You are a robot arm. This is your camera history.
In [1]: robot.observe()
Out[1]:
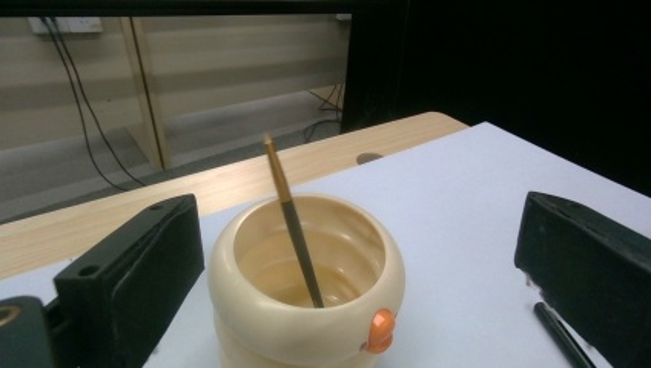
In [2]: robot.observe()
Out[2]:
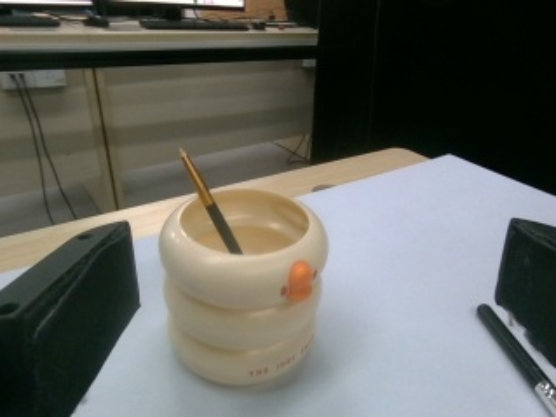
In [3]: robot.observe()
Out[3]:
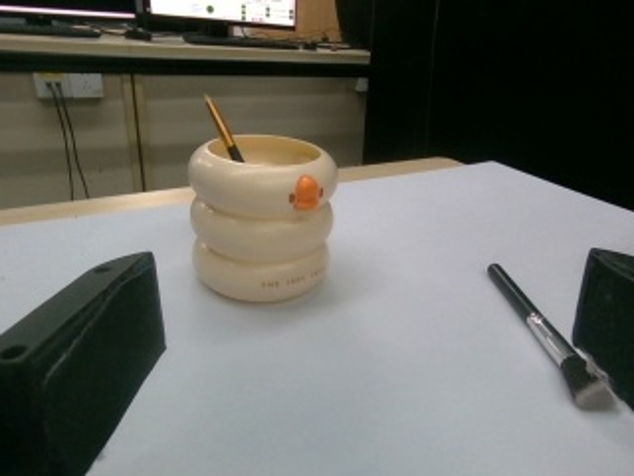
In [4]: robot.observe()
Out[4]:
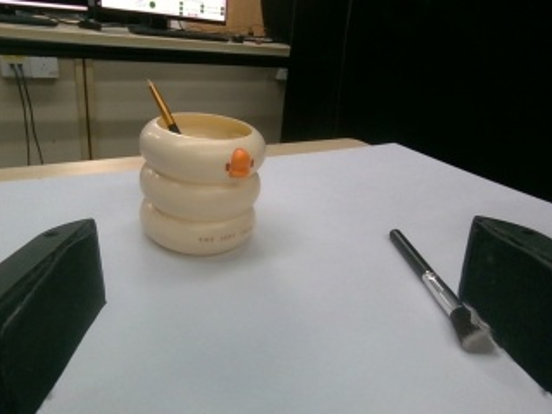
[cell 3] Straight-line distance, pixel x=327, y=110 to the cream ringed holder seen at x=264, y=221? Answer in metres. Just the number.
1.639
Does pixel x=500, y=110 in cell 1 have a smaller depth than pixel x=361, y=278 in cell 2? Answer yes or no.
no
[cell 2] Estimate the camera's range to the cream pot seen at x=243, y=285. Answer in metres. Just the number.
0.193
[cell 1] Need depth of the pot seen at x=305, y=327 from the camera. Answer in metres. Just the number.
0.136
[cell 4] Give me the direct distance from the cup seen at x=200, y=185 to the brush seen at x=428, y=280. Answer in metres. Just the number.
0.200
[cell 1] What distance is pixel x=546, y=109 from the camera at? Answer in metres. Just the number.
1.008
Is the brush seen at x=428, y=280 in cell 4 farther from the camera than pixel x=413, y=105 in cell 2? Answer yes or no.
no
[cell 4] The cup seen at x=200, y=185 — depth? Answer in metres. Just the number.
0.276
